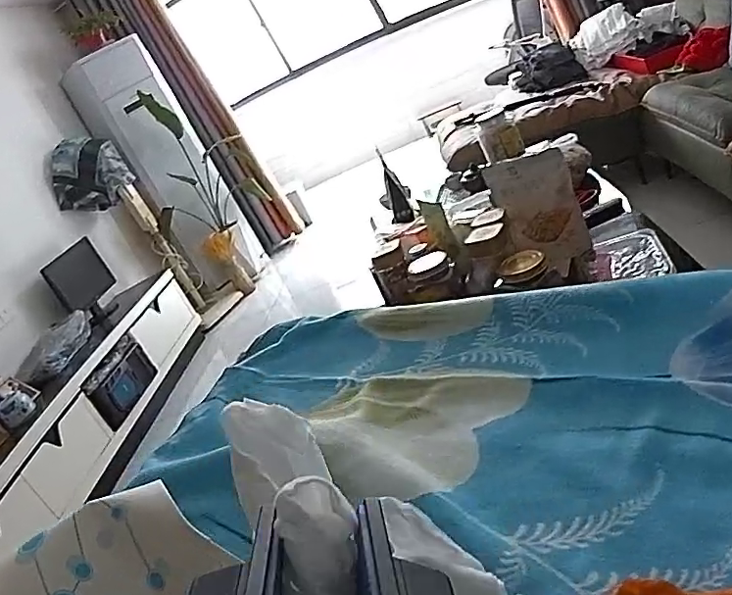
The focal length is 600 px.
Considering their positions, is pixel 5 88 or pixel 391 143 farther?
pixel 391 143

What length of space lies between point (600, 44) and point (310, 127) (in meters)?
2.841

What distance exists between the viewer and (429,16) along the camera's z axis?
174.23 inches

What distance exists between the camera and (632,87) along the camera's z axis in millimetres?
2004

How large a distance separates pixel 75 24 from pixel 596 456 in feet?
12.740

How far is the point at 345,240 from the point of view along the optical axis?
338.6cm

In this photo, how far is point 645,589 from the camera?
0.506 ft

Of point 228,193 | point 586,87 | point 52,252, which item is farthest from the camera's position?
point 228,193

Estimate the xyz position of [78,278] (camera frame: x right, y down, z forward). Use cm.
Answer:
(-136.4, -11.7, 265.3)

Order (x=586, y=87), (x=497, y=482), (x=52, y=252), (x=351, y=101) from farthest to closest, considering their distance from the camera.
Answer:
(x=351, y=101), (x=52, y=252), (x=586, y=87), (x=497, y=482)

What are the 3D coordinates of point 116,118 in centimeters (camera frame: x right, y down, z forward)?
(-139.0, -106.0, 312.4)

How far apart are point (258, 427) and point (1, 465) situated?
1.894m

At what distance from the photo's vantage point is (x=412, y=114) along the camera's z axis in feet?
15.512

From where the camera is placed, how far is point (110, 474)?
2011 mm

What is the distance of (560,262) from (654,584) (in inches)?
36.53

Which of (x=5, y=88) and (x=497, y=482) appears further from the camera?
(x=5, y=88)

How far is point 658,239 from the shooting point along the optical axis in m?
0.957

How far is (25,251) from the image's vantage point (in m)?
2.485

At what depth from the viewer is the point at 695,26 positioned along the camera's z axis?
2118mm

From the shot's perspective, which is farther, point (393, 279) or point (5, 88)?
point (5, 88)

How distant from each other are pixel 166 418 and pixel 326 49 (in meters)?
3.432

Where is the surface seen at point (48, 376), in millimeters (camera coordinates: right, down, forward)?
(-1269, 293, 2161)

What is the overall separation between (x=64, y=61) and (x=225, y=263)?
1740 mm
